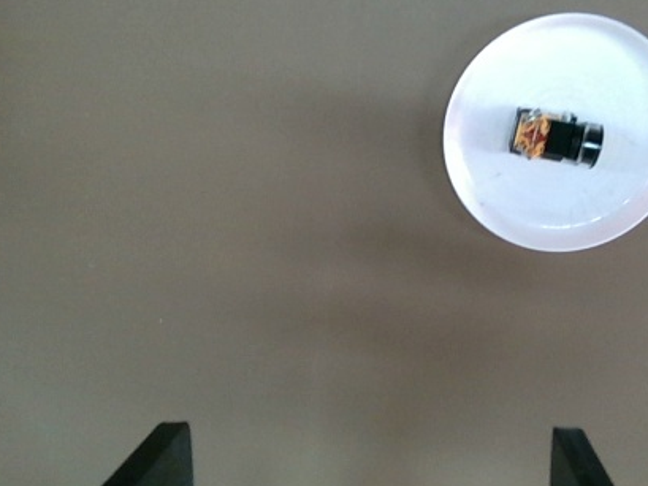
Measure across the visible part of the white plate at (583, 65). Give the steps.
Actual span ~ 18.5 cm
Edges: (565, 15), (565, 250)
Span in the image = 250 - 15 = 235 px
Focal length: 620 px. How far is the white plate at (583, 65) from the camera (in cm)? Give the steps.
Distance = focal length * actual span / span in the image = 620 * 18.5 / 235 = 48.8 cm
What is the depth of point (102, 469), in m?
0.630
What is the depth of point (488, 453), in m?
0.591
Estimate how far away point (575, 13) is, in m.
0.441
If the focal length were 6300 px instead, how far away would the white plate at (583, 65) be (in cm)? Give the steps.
Distance = focal length * actual span / span in the image = 6300 * 18.5 / 235 = 496.0 cm
